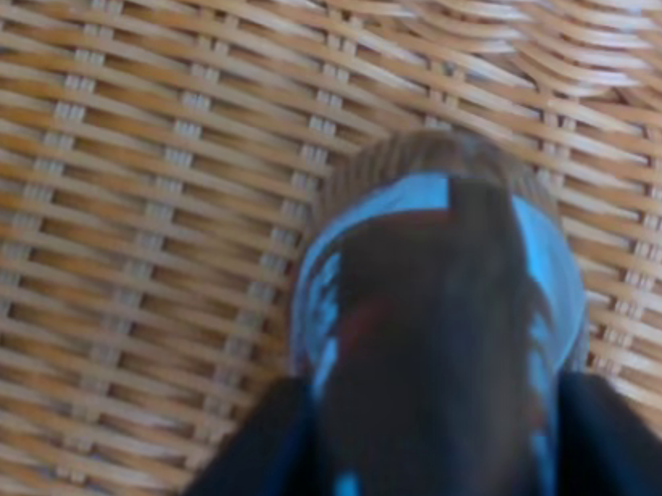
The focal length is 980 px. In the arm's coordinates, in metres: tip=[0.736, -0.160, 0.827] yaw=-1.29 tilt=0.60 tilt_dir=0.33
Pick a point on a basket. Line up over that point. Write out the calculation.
Basket: at (160, 18)
Going straight down, the gripper lands at: (426, 434)
Offset right in the picture ~ -0.051 m
Offset up in the picture ~ 0.079 m
Picture right, in the arm's axes = (cos(yaw), sin(yaw)) = (cos(-1.29), sin(-1.29)) = (0.277, -0.961)
Picture up, in the arm's axes = (-sin(yaw), cos(yaw)) = (0.961, 0.277)
Move = offset right * picture right + offset up * picture up = -0.051 * (0.277, -0.961) + 0.079 * (0.961, 0.277) = (0.062, 0.071) m
New position = tip + move = (0.736, -0.160) + (0.062, 0.071) = (0.798, -0.089) m
Distance to move = sqrt(0.062**2 + 0.071**2) = 0.094 m
Lined up before the move (within 0.02 m)? 0.094 >= 0.02, so no
